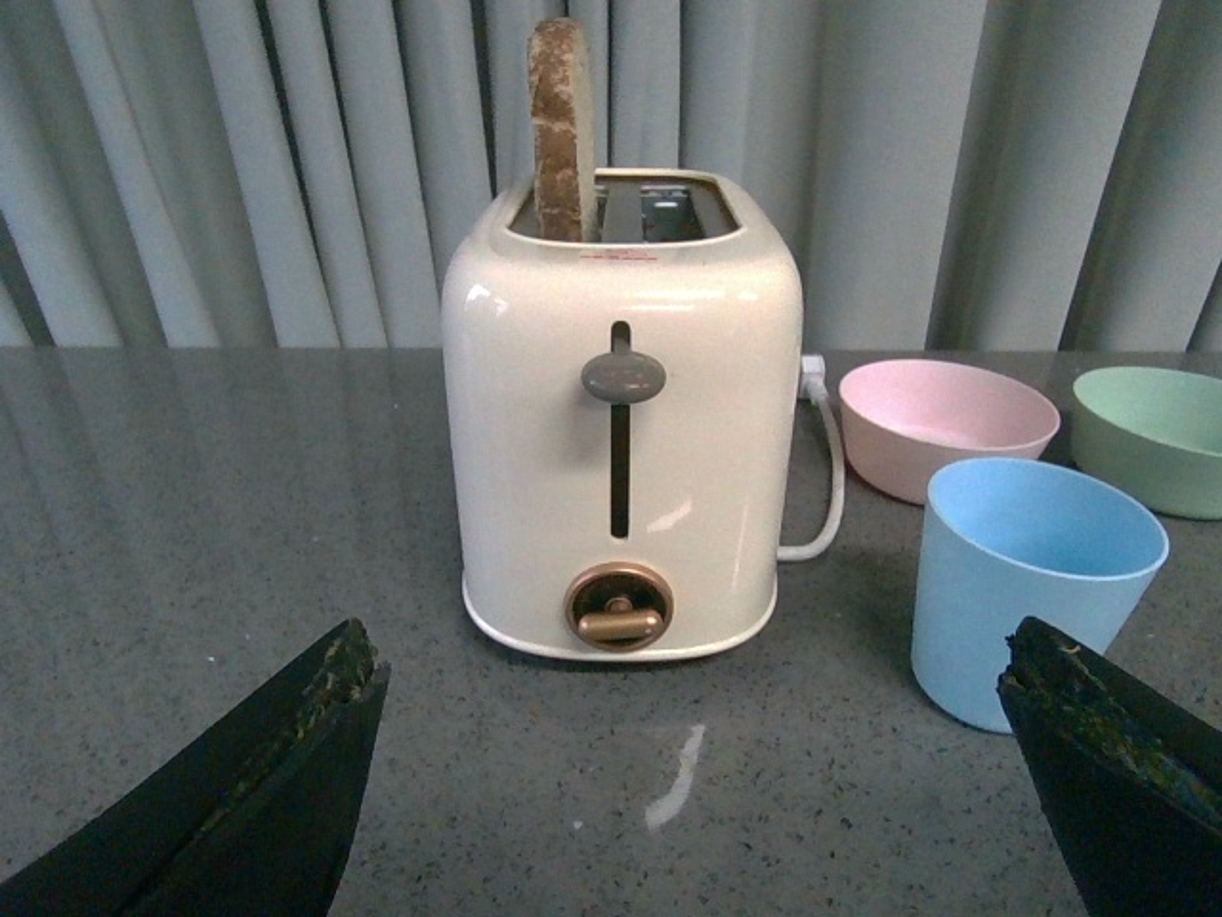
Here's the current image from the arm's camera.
If this picture were rotated 180 degrees, would the cup end up to the right or left of the toaster? Left
If the robot must leave behind whichever item appears nearer the top of the photo, which of the toaster or the cup does it take? The cup
From the camera's view, which of the two is not the leftmost: the cup or the toaster? The cup
